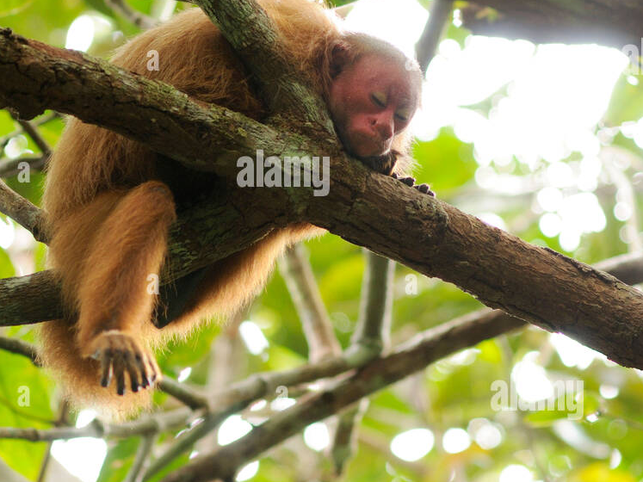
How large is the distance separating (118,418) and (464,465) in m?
6.37

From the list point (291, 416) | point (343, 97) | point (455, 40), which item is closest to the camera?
point (343, 97)

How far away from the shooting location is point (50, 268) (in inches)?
138

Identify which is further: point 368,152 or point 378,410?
point 378,410

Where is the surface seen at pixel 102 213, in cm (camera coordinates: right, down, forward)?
(-88, -11, 342)

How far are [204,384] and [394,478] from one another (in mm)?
2884

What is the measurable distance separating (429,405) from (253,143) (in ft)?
23.8

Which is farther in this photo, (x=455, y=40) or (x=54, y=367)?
(x=455, y=40)

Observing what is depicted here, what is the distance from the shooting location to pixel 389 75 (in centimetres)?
403

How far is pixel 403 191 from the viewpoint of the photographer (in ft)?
10.8

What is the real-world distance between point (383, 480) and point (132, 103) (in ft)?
31.6

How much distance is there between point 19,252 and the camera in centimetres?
974

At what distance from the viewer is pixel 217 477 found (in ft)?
18.1

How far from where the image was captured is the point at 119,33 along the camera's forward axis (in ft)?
28.4

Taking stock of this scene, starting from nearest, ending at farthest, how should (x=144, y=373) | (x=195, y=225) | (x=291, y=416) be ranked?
(x=144, y=373) → (x=195, y=225) → (x=291, y=416)

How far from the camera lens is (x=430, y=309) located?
9538 mm

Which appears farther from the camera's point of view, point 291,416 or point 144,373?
point 291,416

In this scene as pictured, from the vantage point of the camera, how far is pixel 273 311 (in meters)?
8.69

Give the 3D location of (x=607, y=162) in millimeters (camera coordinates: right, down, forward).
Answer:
(2553, -708, 7803)

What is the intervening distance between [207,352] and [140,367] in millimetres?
4569

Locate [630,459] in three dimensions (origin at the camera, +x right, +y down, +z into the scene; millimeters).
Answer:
(2973, 2100, 8512)

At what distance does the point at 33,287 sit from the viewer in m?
3.21

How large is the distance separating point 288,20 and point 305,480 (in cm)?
722
